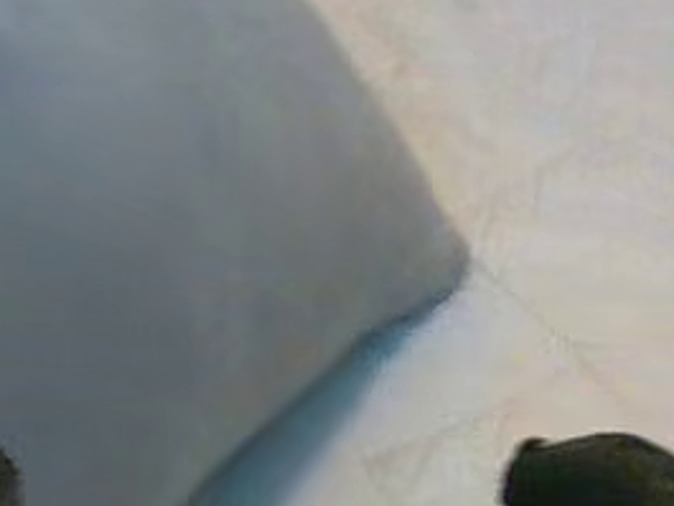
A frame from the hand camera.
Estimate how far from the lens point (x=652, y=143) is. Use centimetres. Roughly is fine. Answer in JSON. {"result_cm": 46}
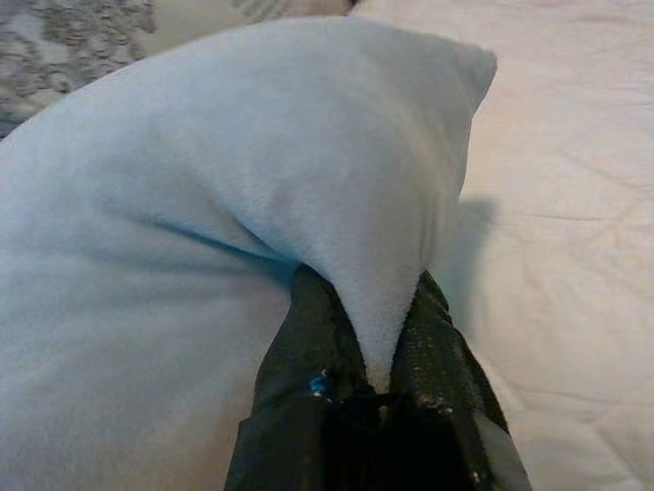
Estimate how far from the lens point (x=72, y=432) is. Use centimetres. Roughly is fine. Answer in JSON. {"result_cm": 8}
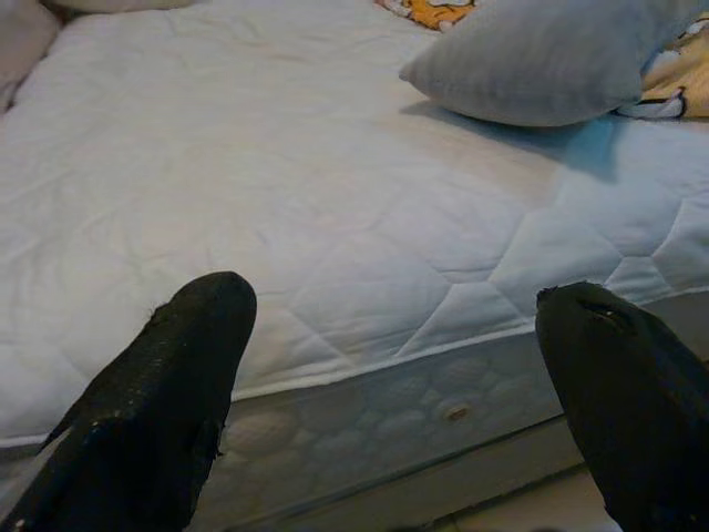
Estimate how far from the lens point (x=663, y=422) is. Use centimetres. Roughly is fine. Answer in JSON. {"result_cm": 6}
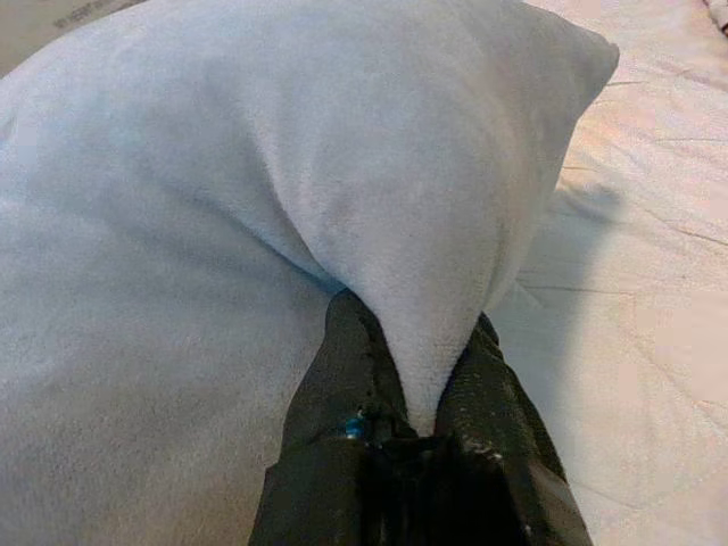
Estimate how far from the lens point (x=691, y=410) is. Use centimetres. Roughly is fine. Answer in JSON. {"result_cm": 22}
